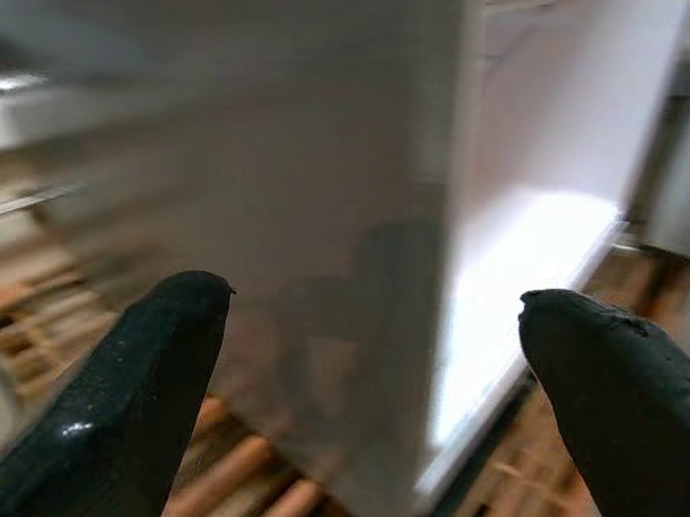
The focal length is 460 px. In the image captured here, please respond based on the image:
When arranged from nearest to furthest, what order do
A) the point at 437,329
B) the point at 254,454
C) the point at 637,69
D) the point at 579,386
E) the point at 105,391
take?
the point at 105,391 → the point at 579,386 → the point at 437,329 → the point at 254,454 → the point at 637,69

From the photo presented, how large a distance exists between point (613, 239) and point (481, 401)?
270mm

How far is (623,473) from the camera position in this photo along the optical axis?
7.1 cm

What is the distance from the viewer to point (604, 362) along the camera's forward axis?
0.248 feet

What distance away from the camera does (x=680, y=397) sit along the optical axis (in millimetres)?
62

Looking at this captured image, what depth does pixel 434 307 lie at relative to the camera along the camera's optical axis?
0.491ft

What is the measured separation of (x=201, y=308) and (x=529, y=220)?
38.0 centimetres

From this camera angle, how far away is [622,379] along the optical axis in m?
0.072

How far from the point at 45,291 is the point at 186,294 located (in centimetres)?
47.8

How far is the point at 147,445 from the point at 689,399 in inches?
2.88

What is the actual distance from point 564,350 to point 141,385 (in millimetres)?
71

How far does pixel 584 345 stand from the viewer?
0.080 m

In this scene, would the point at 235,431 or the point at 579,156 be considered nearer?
the point at 235,431

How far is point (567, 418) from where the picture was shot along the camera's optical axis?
8.4cm

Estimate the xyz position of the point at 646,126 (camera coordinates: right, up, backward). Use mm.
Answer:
(288, 126, -436)

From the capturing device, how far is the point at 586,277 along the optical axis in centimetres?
44.5

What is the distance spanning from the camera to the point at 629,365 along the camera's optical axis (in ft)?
0.233

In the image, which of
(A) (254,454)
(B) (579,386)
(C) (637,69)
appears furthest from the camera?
(C) (637,69)

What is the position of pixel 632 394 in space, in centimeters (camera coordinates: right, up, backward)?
(4.4, -2.1, -6.9)

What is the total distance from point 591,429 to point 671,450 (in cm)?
1.6

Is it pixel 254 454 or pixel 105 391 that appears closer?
pixel 105 391

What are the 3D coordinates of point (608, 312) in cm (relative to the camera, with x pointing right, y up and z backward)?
(4.5, -0.9, -7.8)

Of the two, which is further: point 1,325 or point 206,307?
point 1,325
